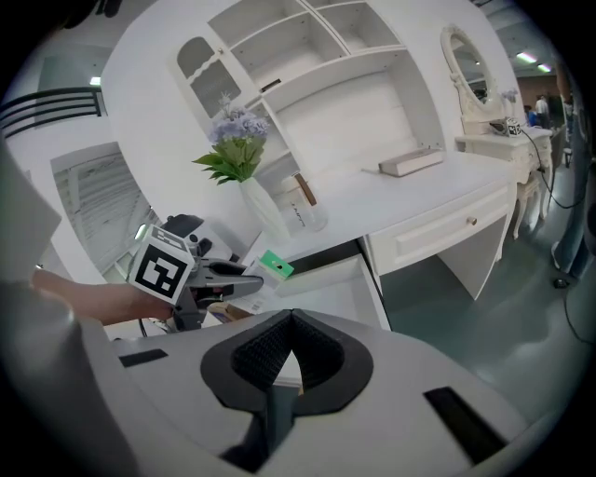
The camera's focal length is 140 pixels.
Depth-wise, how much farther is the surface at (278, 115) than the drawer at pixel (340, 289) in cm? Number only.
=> 20.2
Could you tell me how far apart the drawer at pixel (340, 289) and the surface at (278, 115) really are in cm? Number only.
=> 89.1
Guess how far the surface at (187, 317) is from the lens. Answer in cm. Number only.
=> 14.8
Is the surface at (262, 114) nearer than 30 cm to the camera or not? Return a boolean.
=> false
